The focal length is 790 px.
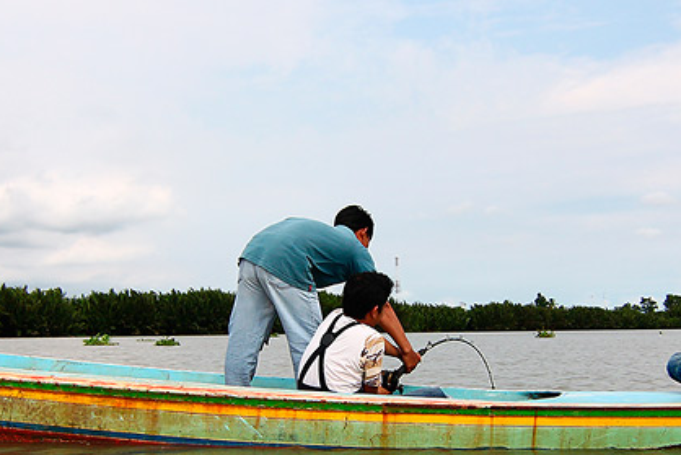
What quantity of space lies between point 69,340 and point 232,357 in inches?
1545

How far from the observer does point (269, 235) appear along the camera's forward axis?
6.17 metres

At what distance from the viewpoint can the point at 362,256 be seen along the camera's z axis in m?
6.21

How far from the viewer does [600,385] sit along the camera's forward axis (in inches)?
440

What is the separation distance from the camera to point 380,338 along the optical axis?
5.58m

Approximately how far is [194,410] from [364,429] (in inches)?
48.9

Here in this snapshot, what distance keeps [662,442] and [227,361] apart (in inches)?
134

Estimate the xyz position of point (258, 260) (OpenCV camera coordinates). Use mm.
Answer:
(-627, 274, 6077)

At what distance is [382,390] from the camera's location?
594 centimetres

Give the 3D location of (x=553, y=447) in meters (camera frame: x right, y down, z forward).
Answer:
(1.56, 1.62, 5.61)

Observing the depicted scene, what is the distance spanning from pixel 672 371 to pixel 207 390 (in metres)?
4.09

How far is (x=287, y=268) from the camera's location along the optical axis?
237 inches

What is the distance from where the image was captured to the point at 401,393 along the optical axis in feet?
19.7

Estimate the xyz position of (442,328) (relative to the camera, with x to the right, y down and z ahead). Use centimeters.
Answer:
(686, 695, 5244)

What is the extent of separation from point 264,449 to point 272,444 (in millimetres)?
70

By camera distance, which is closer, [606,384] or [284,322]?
[284,322]

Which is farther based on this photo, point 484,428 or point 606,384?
point 606,384

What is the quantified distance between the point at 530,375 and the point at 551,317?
161 feet

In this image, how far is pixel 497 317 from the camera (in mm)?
57181

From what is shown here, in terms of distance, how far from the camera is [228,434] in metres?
5.62
